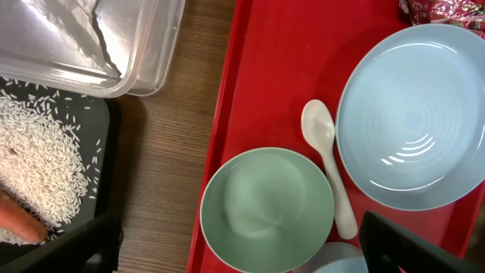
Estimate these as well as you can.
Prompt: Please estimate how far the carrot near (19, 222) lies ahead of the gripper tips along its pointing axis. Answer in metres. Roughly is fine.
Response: 0.10

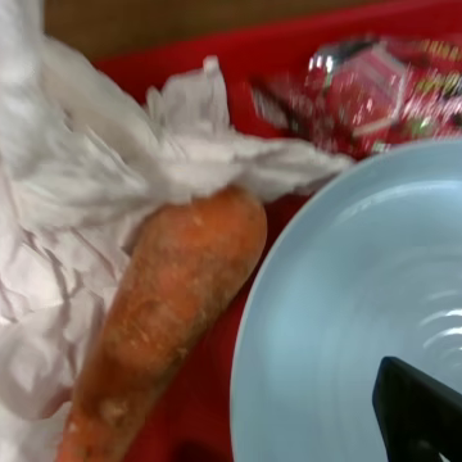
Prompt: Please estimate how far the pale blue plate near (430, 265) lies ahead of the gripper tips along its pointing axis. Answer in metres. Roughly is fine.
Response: 0.07

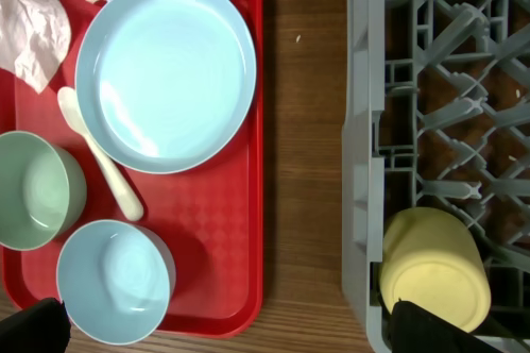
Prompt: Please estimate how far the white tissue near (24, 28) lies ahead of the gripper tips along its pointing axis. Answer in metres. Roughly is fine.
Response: 0.32

